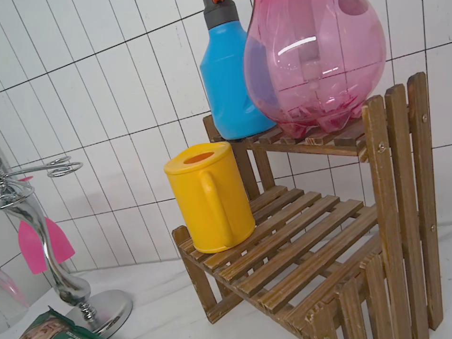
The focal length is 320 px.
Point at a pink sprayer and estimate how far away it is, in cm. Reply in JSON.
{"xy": [316, 35], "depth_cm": 28.1}
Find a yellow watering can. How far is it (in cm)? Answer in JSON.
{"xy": [202, 172], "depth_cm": 38.8}
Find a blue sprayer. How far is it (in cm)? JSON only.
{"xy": [240, 120], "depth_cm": 40.6}
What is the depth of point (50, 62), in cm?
68.6
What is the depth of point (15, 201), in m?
0.529
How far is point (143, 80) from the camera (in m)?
0.657
